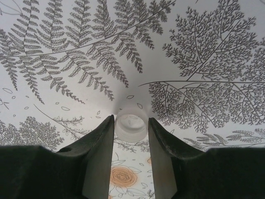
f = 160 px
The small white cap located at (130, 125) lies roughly 0.5 in from the fingertips.
